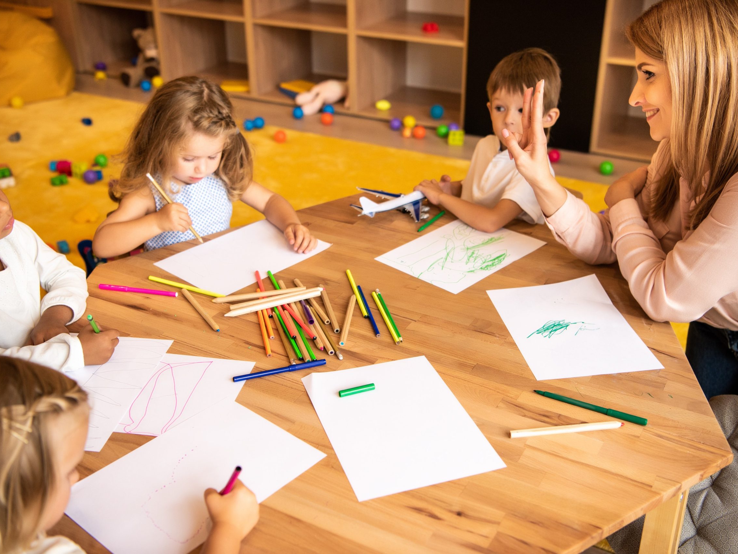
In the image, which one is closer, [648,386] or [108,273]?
[648,386]

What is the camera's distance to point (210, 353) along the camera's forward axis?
3.65 ft

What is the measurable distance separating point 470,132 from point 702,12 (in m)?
2.63

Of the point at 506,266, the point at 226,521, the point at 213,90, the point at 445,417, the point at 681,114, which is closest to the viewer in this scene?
the point at 226,521

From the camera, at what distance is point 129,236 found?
1.57 m

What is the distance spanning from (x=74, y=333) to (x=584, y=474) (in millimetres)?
876

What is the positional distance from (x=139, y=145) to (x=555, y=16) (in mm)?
2323

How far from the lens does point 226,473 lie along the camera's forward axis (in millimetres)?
880

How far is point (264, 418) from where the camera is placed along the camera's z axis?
97 cm

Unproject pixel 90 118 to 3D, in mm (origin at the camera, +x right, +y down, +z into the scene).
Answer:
(-1710, -972, 4047)

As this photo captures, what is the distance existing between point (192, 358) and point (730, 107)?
1020 mm

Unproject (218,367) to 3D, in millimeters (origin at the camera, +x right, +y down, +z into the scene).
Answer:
(-245, 148, 1075)

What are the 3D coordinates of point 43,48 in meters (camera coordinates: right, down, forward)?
(-2.11, -1.48, 4.27)

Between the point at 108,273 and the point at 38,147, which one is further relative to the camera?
the point at 38,147

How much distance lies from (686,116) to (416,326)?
0.61 m

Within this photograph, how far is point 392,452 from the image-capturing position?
35.8 inches

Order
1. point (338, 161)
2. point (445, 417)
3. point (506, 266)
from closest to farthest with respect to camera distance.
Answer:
point (445, 417), point (506, 266), point (338, 161)

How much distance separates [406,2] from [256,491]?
3970 mm

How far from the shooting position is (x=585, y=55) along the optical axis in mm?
3215

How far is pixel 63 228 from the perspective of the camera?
2836 millimetres

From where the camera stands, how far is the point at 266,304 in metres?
1.22

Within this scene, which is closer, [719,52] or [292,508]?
[292,508]

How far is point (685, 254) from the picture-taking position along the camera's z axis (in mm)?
1165
